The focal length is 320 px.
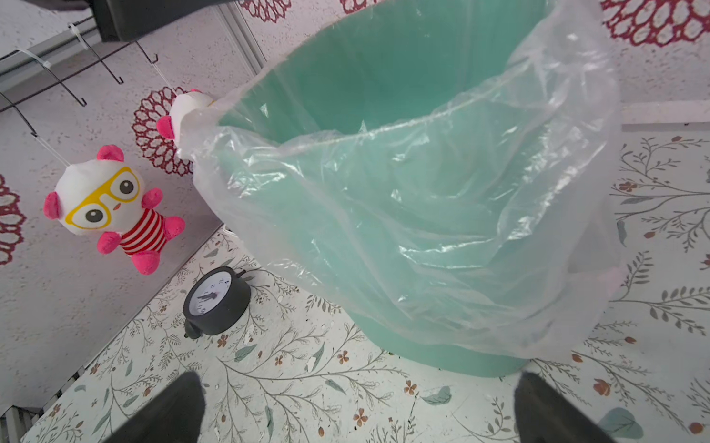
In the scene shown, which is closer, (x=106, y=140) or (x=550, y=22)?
(x=550, y=22)

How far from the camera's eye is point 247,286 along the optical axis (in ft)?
1.64

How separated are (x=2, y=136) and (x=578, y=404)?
2.617 feet

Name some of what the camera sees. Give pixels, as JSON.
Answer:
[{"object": "clear bag", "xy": [400, 253]}]

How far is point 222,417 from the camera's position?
1.238 feet

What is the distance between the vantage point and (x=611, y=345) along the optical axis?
27.0cm

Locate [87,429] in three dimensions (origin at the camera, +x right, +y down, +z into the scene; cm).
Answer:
(-36.4, 26.5, 45.0)

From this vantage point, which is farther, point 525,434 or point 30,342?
point 30,342

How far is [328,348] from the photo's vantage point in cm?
37.9

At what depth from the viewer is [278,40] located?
703 mm

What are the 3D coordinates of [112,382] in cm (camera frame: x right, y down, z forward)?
(-36.4, 22.5, 49.2)

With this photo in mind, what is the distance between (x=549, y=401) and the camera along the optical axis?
8.2 centimetres

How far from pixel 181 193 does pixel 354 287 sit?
64.4 centimetres

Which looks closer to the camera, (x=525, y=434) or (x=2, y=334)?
(x=525, y=434)

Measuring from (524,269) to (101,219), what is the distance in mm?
599

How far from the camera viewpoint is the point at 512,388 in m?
0.28

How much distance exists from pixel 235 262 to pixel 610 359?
0.52 m

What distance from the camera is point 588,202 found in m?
0.12
